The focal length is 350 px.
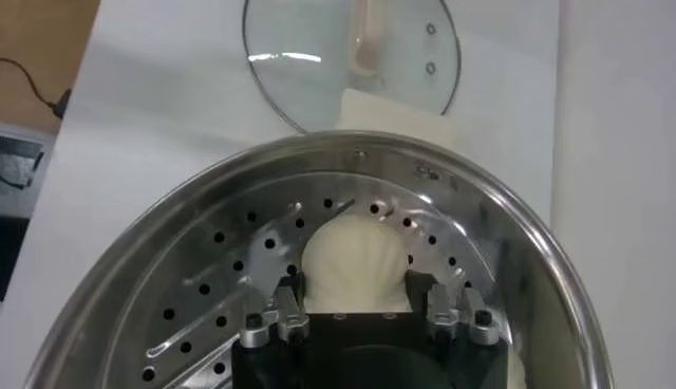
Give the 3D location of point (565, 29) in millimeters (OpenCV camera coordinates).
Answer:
(346, -264, 529)

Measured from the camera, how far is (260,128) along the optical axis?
0.395 meters

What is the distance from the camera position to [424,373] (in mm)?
126

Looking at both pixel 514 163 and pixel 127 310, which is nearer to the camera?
pixel 127 310

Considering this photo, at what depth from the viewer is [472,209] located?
0.828 feet

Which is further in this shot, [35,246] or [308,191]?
[35,246]

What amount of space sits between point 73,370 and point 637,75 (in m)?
0.596

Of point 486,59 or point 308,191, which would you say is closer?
point 308,191

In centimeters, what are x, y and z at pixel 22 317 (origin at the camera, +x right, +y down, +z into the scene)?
(-29.3, 10.7, 31.8)

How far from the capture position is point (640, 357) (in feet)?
1.162

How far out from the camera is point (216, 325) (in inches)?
9.11

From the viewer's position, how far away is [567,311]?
8.49 inches

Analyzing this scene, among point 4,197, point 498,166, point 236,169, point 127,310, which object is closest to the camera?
point 127,310

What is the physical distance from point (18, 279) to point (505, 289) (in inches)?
16.98

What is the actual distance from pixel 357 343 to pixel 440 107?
0.381 m

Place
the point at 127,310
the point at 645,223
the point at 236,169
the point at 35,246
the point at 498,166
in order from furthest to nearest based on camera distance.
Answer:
the point at 498,166 → the point at 645,223 → the point at 35,246 → the point at 236,169 → the point at 127,310

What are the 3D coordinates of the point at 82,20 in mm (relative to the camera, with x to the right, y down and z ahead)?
(-700, -489, 935)

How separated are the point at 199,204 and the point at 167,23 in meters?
0.270

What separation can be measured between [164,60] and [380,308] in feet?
1.162

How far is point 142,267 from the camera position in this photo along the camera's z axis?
0.199 metres

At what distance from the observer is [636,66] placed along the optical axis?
42.0 centimetres

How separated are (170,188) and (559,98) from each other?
53.9 centimetres

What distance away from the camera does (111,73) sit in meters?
0.367
